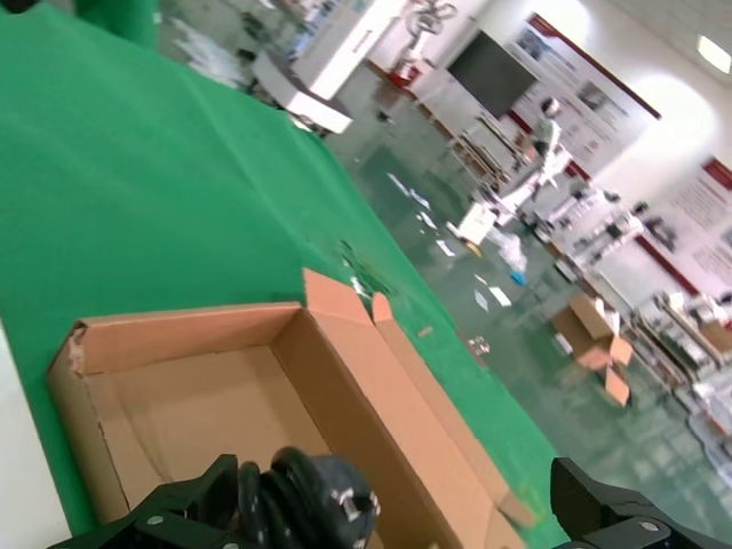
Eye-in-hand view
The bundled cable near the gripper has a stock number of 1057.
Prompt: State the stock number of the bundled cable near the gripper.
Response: The bundled cable's stock number is 1057.

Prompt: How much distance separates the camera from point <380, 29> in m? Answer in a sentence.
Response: I'd estimate 2.82 meters.

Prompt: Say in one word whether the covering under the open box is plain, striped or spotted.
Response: Plain

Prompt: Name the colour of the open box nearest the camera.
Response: Light brown

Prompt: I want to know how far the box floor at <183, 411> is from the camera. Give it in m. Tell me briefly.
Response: Depth: 0.29 meters.

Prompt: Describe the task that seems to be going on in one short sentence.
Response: A gripper seems to be moving a bundled cable into or out of an open box.

